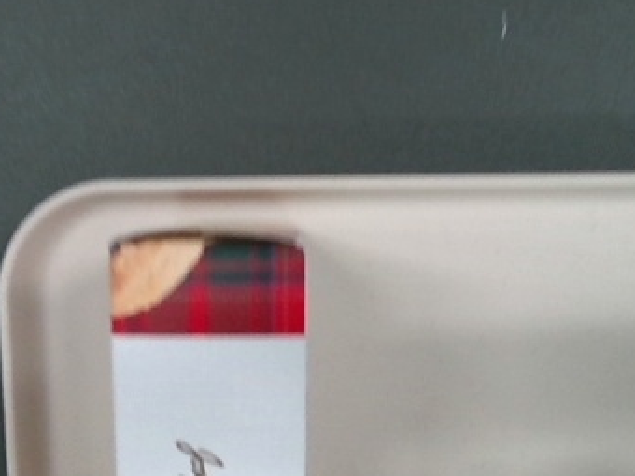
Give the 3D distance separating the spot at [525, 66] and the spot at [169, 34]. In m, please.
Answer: About 0.105 m.
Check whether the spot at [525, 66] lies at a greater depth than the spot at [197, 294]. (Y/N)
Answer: Y.
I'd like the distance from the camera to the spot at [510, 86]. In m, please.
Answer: About 0.219 m.
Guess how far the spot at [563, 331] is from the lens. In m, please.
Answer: About 0.219 m.
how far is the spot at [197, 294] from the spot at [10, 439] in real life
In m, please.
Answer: About 0.111 m.
